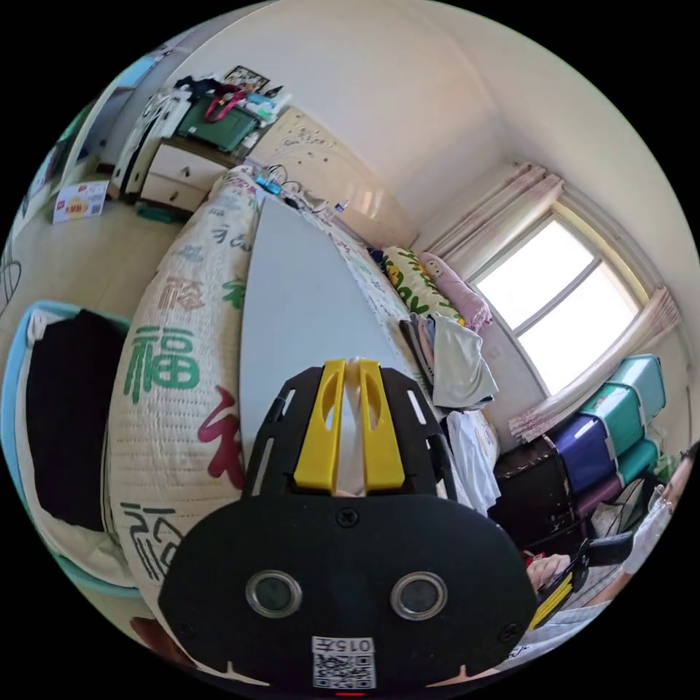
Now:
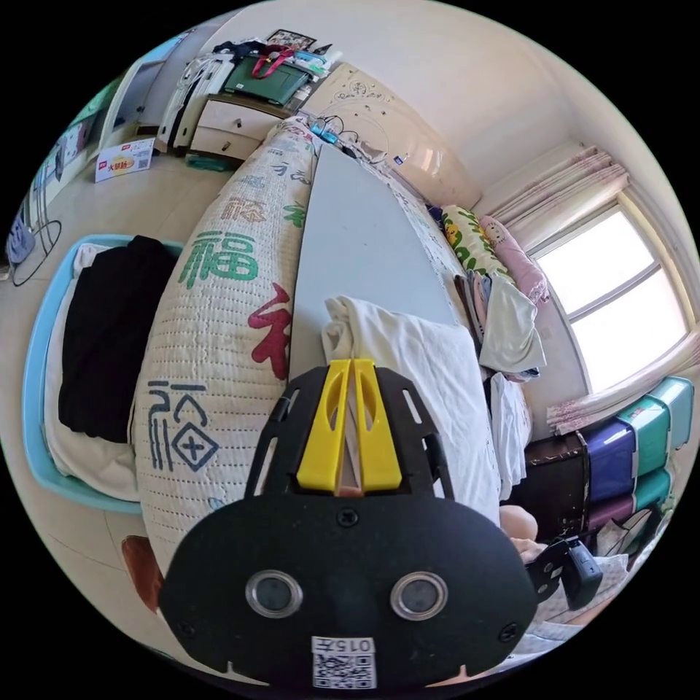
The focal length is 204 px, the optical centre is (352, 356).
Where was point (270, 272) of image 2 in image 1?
[212, 373]
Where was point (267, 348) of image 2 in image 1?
[222, 461]
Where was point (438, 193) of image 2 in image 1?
[378, 235]
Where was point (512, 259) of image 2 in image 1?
[452, 291]
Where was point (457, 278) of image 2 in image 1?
[402, 322]
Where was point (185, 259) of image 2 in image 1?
[127, 364]
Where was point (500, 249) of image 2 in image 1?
[440, 283]
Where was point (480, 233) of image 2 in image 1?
[420, 271]
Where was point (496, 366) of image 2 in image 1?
[450, 404]
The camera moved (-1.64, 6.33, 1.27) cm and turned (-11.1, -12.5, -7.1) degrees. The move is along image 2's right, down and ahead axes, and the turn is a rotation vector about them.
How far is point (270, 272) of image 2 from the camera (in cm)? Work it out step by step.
Match in image 1: (212, 373)
Lens distortion: too large to triangulate
Depth by eye ≈ 23.1 cm
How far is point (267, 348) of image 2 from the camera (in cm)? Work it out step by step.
Match in image 1: (222, 461)
Lens distortion: too large to triangulate
Depth by eye ≈ 19.4 cm
